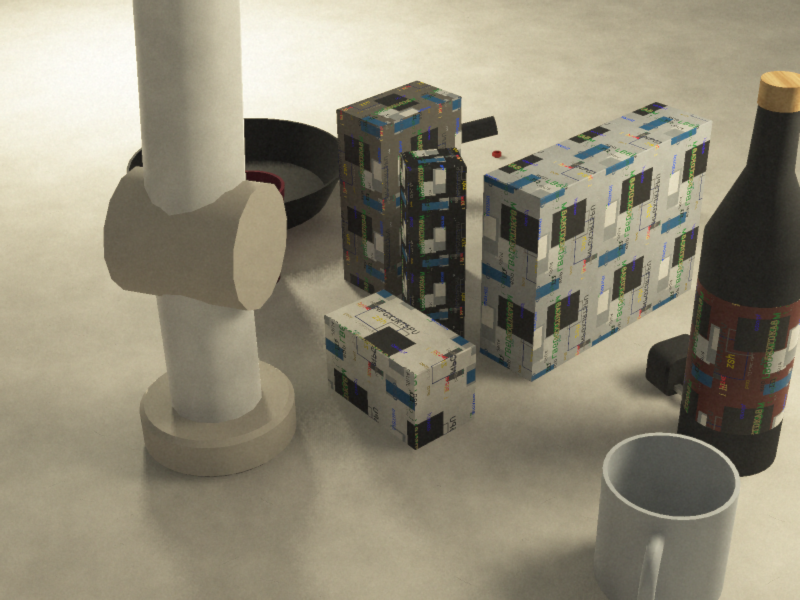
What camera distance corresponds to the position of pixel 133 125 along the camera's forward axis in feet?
4.883

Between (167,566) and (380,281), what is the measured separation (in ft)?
1.245

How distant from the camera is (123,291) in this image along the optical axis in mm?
1138

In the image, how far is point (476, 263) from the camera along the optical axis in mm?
1173

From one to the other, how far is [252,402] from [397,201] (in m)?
0.259

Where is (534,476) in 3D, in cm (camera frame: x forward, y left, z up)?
(89.4, -10.2, -13.4)

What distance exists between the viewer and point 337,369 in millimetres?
975

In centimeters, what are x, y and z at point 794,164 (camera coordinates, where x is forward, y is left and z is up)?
(78.6, -26.3, 9.0)

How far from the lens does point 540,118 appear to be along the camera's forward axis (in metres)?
1.486

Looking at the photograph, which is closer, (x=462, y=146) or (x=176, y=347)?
(x=176, y=347)

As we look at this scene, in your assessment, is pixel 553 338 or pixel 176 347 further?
pixel 553 338

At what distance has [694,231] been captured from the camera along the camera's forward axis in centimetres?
108.6

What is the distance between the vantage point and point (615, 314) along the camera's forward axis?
1048mm

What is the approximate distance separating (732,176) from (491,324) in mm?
468

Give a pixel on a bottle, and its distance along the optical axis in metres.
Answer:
(749,294), 0.808 metres

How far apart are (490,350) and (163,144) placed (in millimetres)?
363

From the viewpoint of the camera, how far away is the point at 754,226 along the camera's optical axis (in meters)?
0.792

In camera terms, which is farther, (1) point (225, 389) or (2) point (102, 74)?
(2) point (102, 74)
